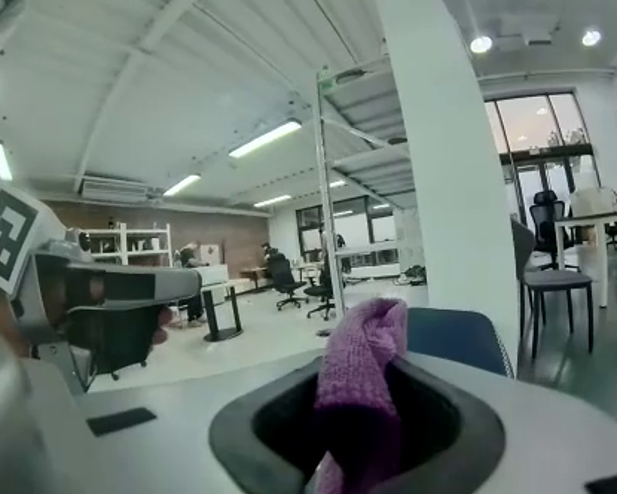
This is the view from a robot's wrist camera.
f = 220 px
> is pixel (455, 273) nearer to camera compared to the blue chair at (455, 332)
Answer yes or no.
No
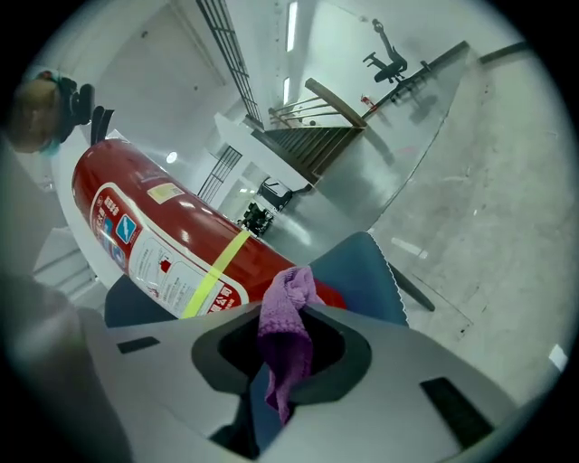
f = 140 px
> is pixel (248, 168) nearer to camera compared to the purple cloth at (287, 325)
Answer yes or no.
No
